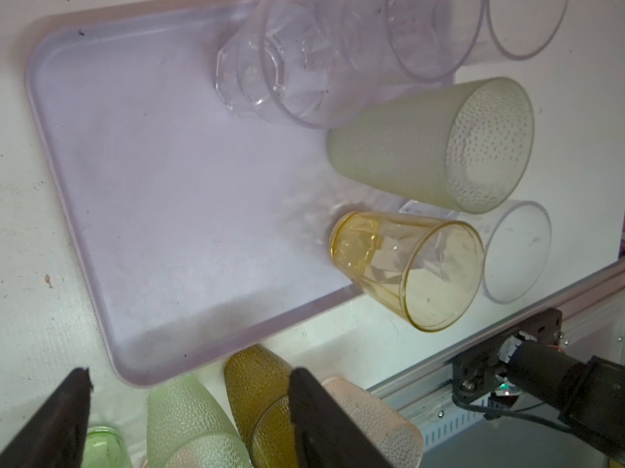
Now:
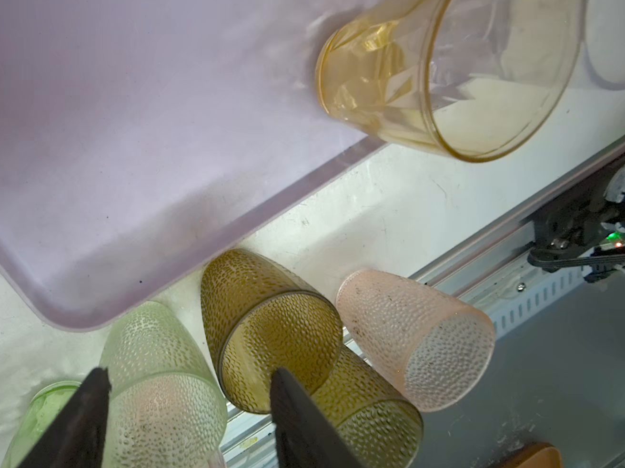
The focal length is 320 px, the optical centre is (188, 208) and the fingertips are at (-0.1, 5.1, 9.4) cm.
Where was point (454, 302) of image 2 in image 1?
[399, 417]
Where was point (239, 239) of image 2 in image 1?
[262, 339]
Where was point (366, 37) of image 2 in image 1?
[365, 224]
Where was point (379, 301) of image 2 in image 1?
[349, 406]
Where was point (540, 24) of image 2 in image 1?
[462, 257]
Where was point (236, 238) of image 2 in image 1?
[260, 337]
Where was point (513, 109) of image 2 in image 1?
[446, 301]
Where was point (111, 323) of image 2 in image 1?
[158, 385]
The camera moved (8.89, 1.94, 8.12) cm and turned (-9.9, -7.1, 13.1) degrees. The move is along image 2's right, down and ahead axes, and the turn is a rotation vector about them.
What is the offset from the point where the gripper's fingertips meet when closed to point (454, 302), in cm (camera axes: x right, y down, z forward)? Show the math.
Match in image 1: (399, 417)
Lens distortion: small
Without the rotation = (399, 417) rotated by (9.9, 7.1, -13.1) degrees = (478, 306)
Shift in x = 478 - 454 = 24 px
Pixels from centre = 478 - 188 = 290 px
Depth = (focal length · move right - pixels from centre · move ahead) / shift = (320 · 8.89 - 290 · 8.12) / 24 = (2844.8 - 2354.8) / 24 = 490 / 24 = 20.4 cm
Right of the camera ≈ 17.0 cm
Down from the camera ≈ 5.6 cm
From the fingertips = (right, down, depth) - fingertips = (17.0, 5.6, 20.4) - (-0.1, 5.1, 9.4) = (17.1, 0.5, 11.0) cm
Is that point where the fingertips would close? no
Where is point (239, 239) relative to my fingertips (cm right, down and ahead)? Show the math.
Match in image 1: (262, 339)
Lens distortion: small
Without the rotation = (262, 339) rotated by (9.9, 7.1, -13.1) degrees = (322, 258)
Shift in x = 322 - 239 = 83 px
Pixels from centre = 322 - 188 = 134 px
Depth = (focal length · move right - pixels from centre · move ahead) / shift = (320 · 8.89 - 134 · 8.12) / 83 = (2844.8 - 1088.08) / 83 = 1756.72 / 83 = 21.2 cm
Right of the camera ≈ 3.3 cm
Down from the camera ≈ 1.9 cm
From the fingertips = (right, down, depth) - fingertips = (3.3, 1.9, 21.2) - (-0.1, 5.1, 9.4) = (3.4, -3.2, 11.8) cm
Is that point where the fingertips would close? no
